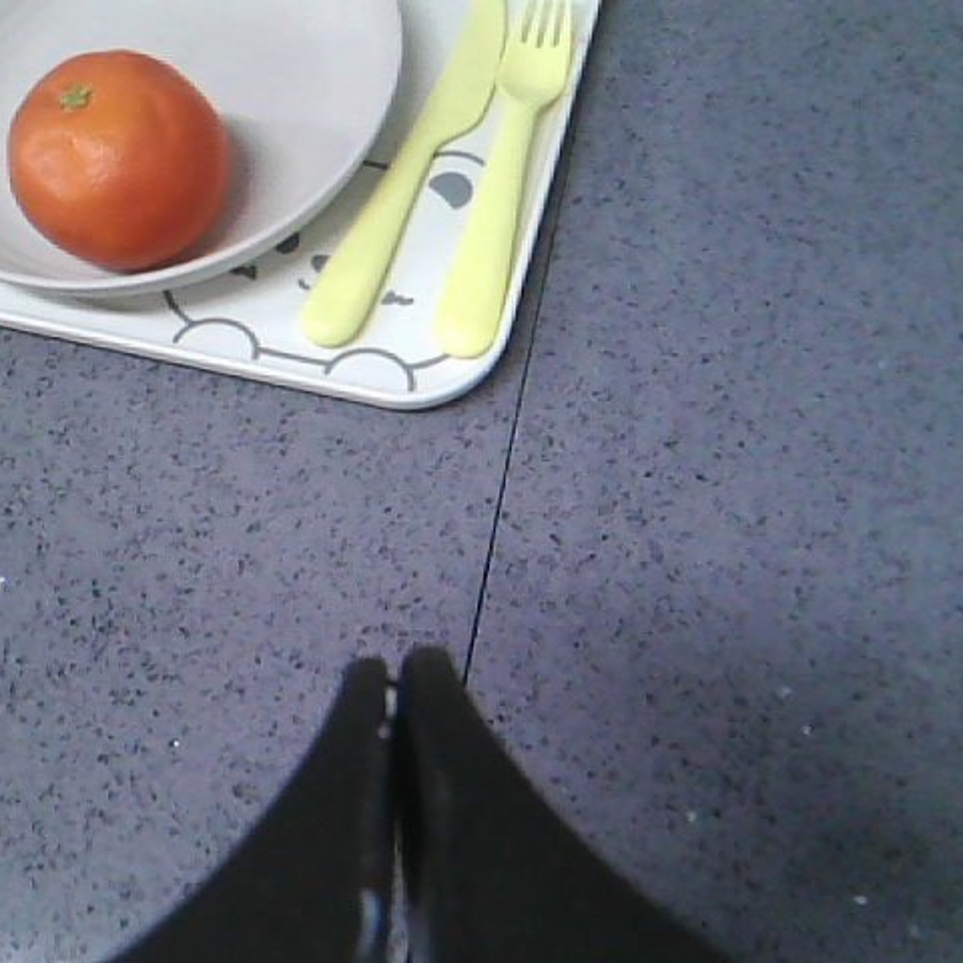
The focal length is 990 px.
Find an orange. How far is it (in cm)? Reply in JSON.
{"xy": [119, 145], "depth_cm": 31.5}
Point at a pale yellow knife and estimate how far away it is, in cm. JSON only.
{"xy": [332, 315], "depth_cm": 33.9}
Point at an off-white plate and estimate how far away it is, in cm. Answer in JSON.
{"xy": [297, 75], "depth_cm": 39.6}
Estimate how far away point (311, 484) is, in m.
0.324
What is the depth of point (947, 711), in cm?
27.7
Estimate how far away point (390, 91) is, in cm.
35.7
